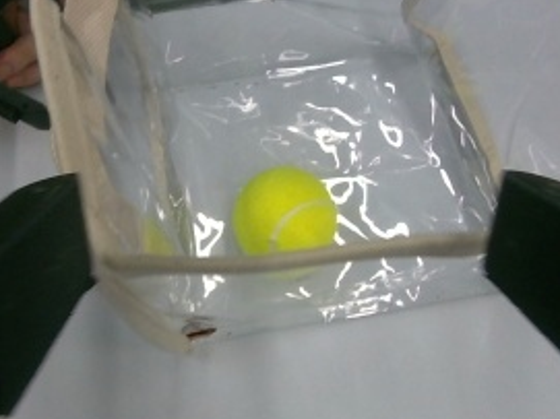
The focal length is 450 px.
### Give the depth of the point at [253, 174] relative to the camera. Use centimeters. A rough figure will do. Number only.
34

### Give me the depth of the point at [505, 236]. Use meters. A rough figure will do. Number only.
0.10

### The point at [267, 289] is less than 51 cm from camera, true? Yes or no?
yes

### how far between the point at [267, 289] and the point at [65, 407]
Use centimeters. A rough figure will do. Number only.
15

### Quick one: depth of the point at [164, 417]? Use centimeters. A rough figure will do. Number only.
29

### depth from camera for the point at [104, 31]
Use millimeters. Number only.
186

